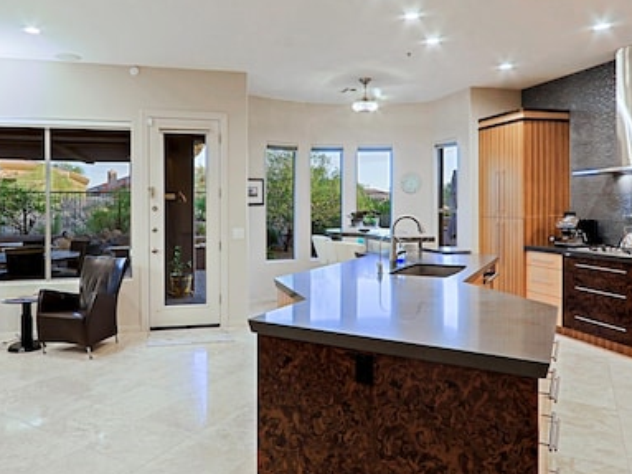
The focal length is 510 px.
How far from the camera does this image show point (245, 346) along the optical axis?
203 inches

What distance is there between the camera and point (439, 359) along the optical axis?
5.46ft

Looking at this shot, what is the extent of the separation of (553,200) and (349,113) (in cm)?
322

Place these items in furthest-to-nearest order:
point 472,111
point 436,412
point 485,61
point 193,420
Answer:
1. point 472,111
2. point 485,61
3. point 193,420
4. point 436,412

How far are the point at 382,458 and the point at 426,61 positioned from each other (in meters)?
4.65

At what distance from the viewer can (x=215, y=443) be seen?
307 cm

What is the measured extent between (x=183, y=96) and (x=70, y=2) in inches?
78.2

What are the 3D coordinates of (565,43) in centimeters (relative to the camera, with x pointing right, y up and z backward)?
(238, 186, -492)

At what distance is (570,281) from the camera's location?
17.9 feet

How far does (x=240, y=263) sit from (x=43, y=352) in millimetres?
2200

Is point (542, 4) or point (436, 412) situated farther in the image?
point (542, 4)

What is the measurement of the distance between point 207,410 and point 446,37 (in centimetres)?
377

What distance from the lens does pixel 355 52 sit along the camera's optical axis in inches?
200

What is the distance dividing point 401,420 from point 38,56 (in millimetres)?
5164

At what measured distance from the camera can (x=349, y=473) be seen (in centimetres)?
186

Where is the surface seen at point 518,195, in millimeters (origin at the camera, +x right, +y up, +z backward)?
(2375, 503, -6144)

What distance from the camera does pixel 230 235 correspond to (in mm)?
5827

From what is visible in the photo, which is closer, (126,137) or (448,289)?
(448,289)

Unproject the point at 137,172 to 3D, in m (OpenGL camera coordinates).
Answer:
(-1.99, 0.72, -5.52)

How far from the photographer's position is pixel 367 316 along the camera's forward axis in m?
2.07

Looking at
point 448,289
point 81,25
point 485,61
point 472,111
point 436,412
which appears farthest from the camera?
point 472,111

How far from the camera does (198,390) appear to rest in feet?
12.9

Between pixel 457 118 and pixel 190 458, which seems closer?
pixel 190 458
